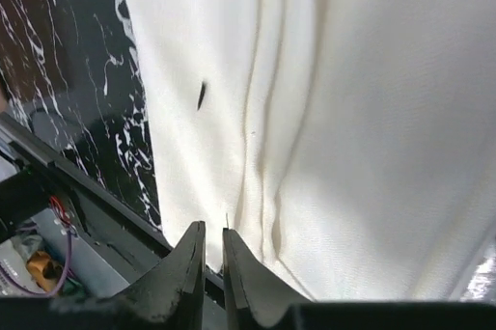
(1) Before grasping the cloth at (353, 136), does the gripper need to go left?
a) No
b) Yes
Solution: a
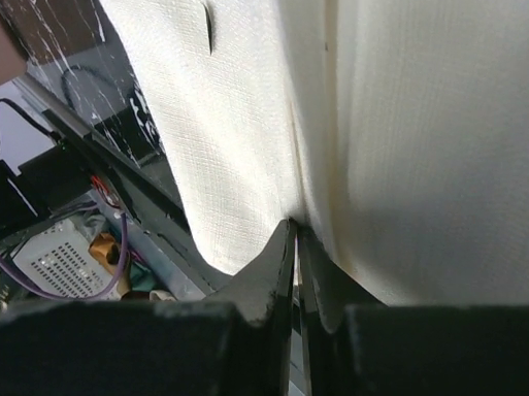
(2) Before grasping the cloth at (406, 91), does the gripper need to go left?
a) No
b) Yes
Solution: a
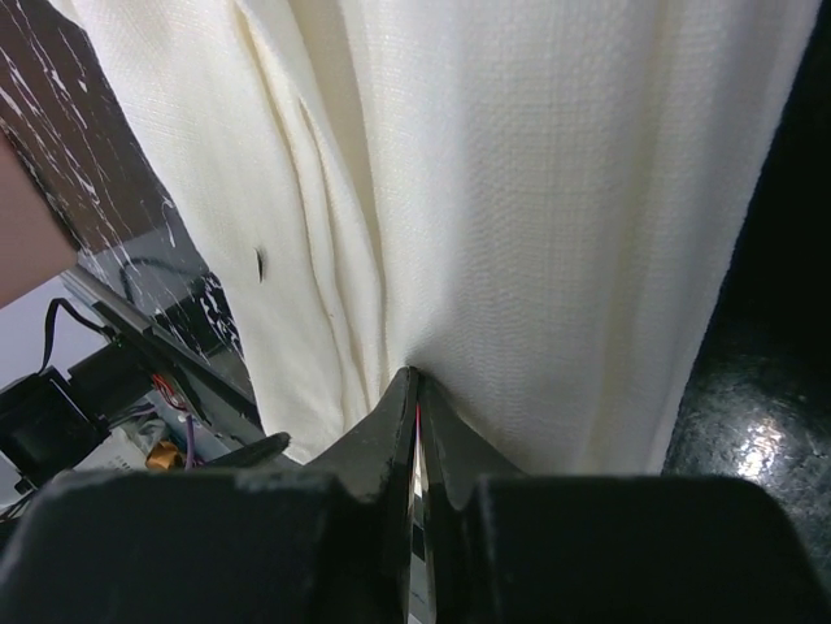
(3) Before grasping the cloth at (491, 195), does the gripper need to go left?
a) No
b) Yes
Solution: a
